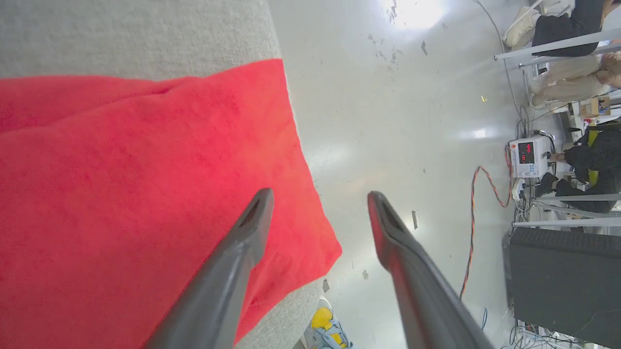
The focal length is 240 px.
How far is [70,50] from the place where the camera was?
10.7cm

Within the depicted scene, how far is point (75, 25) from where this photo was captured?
0.109 m

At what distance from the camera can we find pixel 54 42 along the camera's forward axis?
0.341 feet

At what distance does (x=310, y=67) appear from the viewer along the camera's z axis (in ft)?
2.300
